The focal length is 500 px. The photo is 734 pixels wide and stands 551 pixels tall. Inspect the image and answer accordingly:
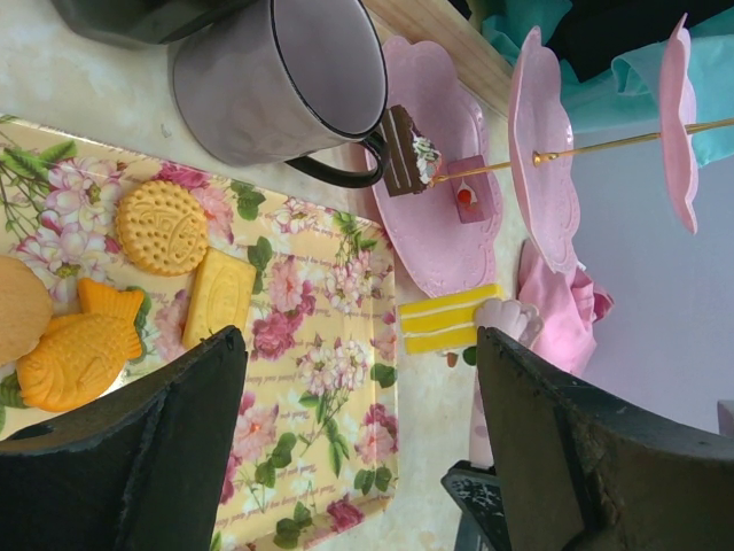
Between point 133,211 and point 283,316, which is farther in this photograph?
point 283,316

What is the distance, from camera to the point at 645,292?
0.74 meters

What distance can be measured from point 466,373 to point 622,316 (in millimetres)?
375

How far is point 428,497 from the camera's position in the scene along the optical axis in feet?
1.44

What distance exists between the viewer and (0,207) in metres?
0.20

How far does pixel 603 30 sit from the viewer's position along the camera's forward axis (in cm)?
52.6

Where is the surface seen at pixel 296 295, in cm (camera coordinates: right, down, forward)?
(-4.7, 1.3, 32.6)

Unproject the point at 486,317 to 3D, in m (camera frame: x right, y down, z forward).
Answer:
(0.071, 0.025, 0.297)

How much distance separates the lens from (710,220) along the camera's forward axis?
0.70m

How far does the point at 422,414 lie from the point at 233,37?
33.7 cm

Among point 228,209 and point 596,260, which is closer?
point 228,209

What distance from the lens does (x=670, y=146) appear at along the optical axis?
325mm

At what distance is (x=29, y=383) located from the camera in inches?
7.37

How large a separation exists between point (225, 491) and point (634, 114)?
0.46 metres

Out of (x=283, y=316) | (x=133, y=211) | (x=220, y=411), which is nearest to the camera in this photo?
(x=220, y=411)

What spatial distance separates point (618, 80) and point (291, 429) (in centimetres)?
40.3

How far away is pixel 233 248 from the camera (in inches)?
11.36

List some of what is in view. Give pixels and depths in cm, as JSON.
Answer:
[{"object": "yellow cake slice", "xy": [449, 321], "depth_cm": 30.7}]
